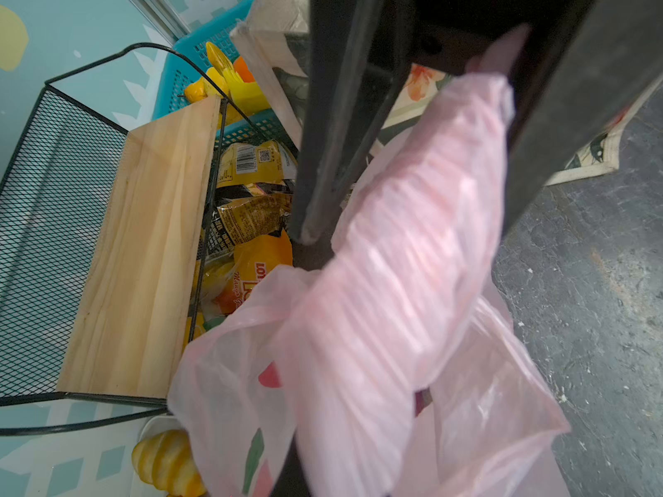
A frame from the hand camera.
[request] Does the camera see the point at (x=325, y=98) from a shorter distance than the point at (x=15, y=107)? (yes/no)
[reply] yes
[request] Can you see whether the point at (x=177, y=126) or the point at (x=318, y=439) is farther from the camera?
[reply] the point at (x=177, y=126)
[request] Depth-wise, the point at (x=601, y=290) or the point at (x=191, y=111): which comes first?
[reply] the point at (x=601, y=290)
